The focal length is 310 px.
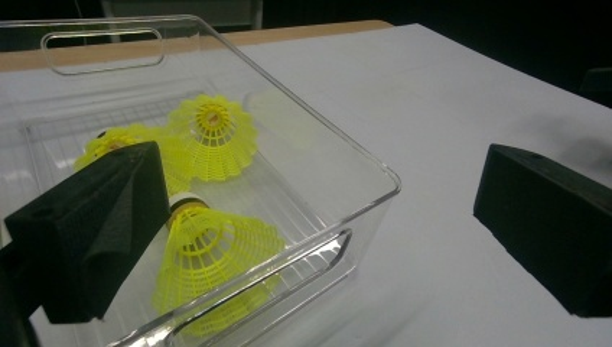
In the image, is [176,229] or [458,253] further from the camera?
[458,253]

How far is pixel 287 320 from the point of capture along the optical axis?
174 millimetres

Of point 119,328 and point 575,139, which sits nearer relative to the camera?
point 119,328

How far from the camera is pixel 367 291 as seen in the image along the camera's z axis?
0.639 ft

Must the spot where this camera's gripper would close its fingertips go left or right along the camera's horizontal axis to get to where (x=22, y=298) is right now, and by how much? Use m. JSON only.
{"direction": "left", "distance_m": 0.051}

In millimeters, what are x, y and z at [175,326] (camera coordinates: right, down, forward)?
(-41, 48, 97)

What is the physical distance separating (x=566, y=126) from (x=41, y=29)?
0.583m

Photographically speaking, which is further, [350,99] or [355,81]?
[355,81]

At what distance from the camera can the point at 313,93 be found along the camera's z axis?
37.9cm

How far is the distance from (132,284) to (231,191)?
0.090 meters

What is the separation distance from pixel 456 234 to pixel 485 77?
39.2cm

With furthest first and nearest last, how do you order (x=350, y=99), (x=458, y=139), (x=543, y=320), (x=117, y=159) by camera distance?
(x=350, y=99)
(x=458, y=139)
(x=543, y=320)
(x=117, y=159)

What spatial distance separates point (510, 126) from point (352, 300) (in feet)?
1.117

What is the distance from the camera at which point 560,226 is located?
65 millimetres

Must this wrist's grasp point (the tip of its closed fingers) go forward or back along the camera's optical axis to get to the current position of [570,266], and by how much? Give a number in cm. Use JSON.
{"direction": "back", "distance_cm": 4.4}

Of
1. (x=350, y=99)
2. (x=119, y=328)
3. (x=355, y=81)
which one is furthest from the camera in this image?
(x=355, y=81)

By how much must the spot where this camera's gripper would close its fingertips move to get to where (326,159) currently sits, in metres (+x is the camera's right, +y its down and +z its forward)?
(0.008, -0.004, 0.092)

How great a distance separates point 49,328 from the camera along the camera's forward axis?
153 mm

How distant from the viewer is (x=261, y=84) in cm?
23.0

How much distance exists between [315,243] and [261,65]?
33.8cm

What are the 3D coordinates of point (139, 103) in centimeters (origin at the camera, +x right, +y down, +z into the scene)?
(-16.5, -6.9, 30.7)

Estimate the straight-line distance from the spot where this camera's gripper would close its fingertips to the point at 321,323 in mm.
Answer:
112

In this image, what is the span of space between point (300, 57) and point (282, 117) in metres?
0.269

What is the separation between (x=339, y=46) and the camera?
515mm

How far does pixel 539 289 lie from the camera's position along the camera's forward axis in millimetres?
216

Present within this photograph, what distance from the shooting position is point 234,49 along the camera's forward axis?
9.59 inches

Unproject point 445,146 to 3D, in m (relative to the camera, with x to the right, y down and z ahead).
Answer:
(0.149, -0.029, 0.335)
